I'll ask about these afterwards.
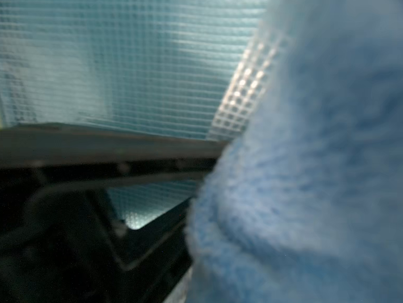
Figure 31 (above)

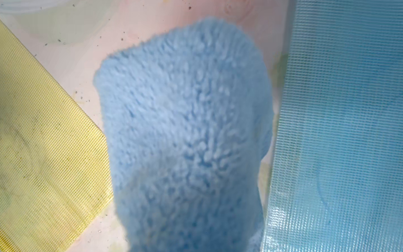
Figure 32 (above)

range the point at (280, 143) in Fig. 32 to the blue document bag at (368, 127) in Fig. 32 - 9.6 cm
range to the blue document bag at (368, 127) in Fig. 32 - 21.3 cm
